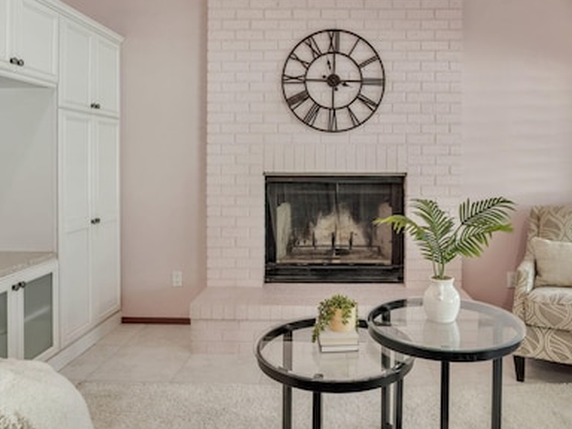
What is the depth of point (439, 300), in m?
2.28
